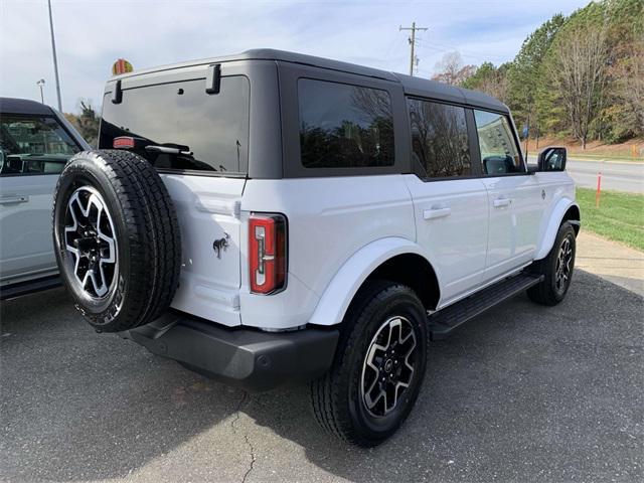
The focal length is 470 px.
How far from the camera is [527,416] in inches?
118

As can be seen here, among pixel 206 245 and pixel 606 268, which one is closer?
pixel 206 245

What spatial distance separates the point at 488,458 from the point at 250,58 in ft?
7.96

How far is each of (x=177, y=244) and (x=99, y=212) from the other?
426 millimetres

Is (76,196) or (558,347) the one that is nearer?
(76,196)

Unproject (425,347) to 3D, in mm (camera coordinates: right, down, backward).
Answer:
(641, 660, -2932)

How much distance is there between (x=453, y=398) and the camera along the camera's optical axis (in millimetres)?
3186

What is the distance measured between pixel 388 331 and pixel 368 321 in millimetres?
272

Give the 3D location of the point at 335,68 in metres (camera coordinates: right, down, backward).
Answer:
(0.07, -0.92, -2.51)

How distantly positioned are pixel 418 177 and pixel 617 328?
290 centimetres

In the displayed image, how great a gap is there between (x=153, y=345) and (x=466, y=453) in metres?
1.82

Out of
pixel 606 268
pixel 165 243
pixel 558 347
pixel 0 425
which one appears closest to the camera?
pixel 165 243

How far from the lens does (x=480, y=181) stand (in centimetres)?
355

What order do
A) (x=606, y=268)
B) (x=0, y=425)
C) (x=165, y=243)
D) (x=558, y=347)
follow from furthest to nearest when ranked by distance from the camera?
(x=606, y=268), (x=558, y=347), (x=0, y=425), (x=165, y=243)

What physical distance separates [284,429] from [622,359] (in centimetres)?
283

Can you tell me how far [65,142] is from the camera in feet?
15.8

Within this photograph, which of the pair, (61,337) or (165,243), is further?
(61,337)

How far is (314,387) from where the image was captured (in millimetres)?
2463

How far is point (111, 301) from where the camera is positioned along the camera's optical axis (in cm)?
228

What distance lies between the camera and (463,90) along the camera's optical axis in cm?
375

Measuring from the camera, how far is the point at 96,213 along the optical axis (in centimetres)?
243

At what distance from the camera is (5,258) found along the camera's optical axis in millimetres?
4172

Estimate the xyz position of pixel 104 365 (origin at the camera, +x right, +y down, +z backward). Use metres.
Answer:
(-1.66, 0.95, -3.60)
